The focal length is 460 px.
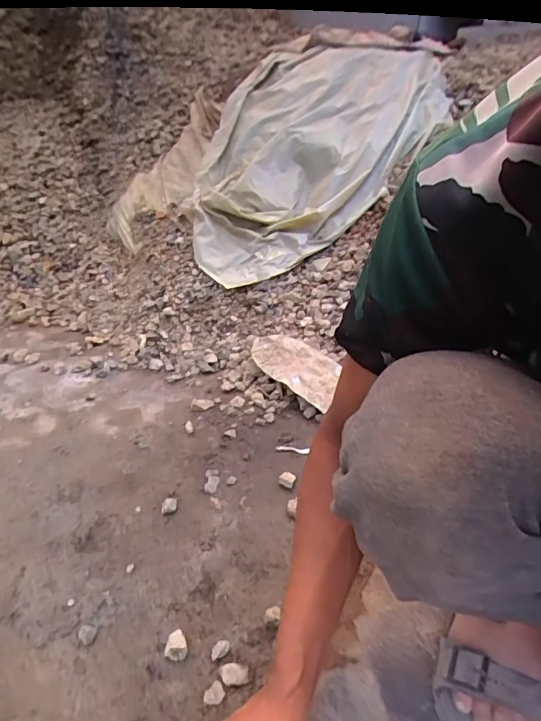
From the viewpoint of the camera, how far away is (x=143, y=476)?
788mm

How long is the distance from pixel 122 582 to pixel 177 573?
0.245 ft

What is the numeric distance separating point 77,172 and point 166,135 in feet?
1.183

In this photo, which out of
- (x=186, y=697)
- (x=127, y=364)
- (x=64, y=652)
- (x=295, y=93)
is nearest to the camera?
(x=186, y=697)

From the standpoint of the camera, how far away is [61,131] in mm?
1698

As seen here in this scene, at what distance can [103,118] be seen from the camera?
5.497 ft

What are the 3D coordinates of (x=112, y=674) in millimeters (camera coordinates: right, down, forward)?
(-179, 356, 517)

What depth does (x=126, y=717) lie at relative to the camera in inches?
18.83

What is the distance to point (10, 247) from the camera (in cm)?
153.1

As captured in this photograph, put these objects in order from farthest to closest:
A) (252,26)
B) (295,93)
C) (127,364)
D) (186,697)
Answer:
(252,26), (295,93), (127,364), (186,697)

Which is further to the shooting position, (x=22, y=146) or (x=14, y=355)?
(x=22, y=146)

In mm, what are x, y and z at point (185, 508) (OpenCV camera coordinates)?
(-135, 235, 727)

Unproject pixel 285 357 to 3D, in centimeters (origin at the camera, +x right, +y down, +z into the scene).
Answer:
(3.3, -0.7, 99.4)

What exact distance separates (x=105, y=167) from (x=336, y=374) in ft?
3.978

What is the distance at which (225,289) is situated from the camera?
1.168 m

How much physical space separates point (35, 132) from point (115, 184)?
405 mm

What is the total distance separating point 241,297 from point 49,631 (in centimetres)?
80.4

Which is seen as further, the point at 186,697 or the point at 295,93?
the point at 295,93

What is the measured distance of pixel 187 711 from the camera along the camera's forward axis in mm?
477

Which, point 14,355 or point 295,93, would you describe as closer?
point 14,355

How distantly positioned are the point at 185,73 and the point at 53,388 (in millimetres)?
1293

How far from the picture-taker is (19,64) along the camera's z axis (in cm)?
177.4

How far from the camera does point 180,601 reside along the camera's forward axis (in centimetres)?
58.6
